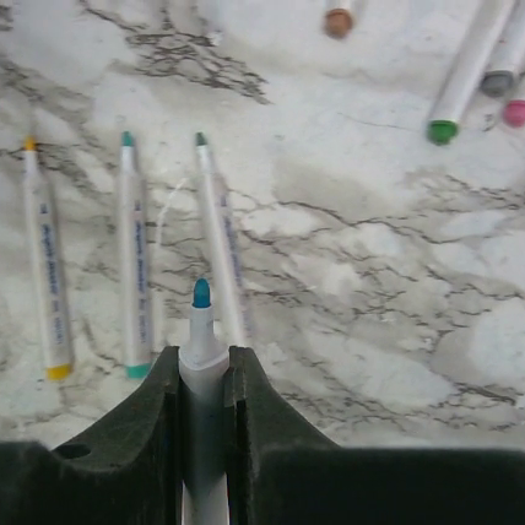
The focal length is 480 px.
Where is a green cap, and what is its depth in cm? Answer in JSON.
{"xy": [443, 131], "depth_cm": 21.3}
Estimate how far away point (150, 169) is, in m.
0.224
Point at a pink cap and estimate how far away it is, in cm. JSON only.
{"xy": [519, 111], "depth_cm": 21.1}
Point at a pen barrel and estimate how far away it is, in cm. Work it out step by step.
Position in the image: (39, 214)
Edge pixels: (31, 152), (60, 377)
Span in pixels = sqrt((60 - 31)^2 + (377 - 152)^2) = 227 px
Actual span: about 10.4 cm
Depth = focal length * actual span / span in pixels = 480 * 10.4 / 227 = 22.0 cm
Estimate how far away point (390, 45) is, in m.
0.218
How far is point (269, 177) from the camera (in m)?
0.224
